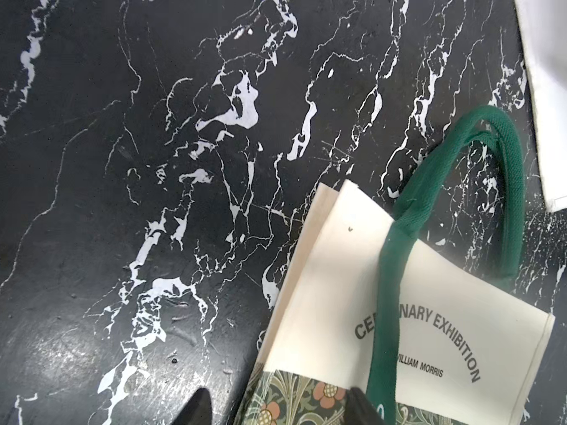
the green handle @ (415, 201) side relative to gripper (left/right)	right
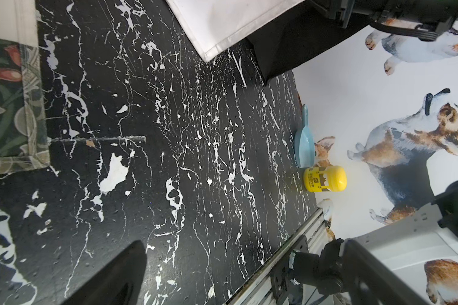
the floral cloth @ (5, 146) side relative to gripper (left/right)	left
